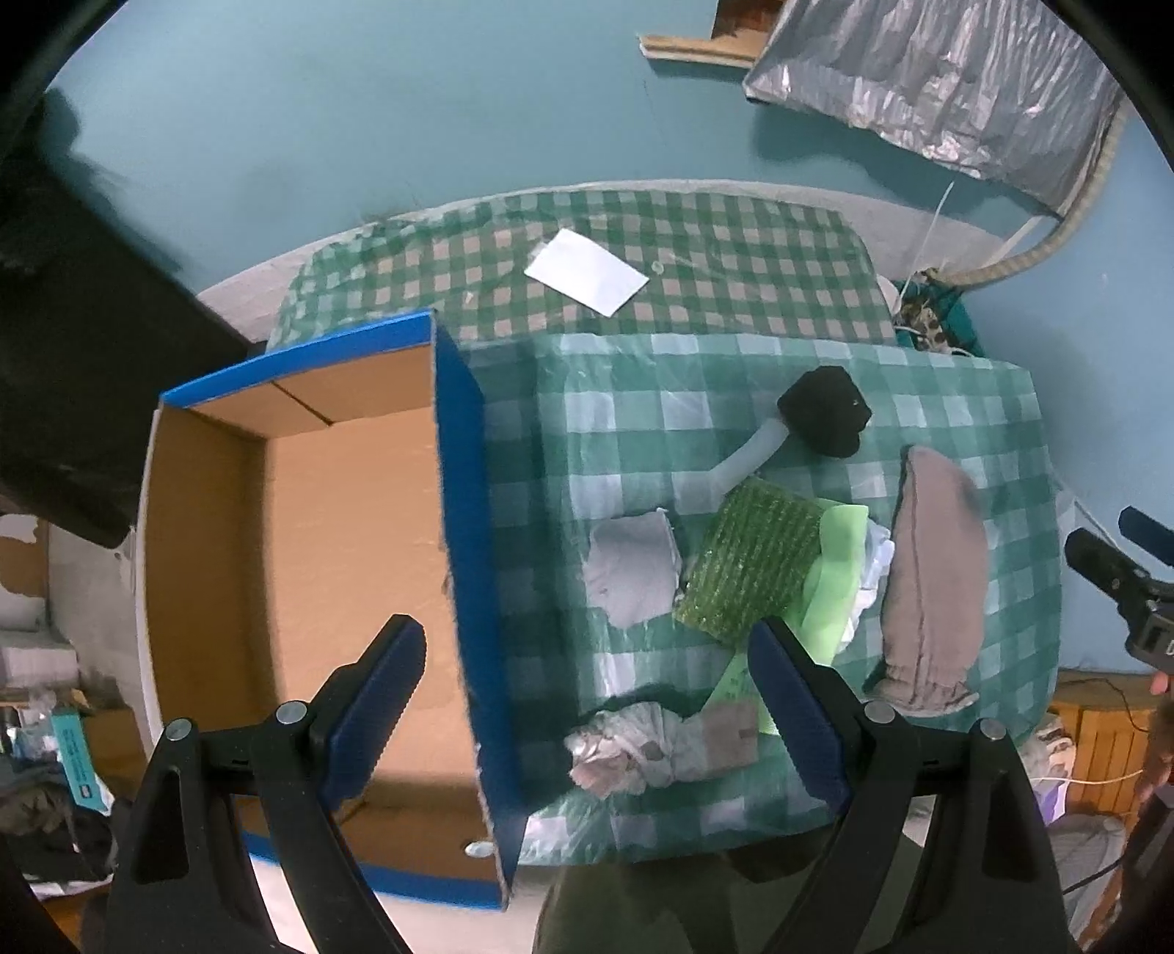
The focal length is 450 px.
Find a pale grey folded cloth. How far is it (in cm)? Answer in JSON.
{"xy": [635, 577], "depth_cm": 25.3}
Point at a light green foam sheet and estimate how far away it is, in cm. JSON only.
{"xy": [833, 580], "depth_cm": 24.3}
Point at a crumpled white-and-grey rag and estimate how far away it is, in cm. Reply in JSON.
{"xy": [639, 749], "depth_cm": 22.6}
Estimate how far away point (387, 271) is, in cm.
72.6
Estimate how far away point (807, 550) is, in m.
0.260
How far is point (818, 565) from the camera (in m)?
0.258
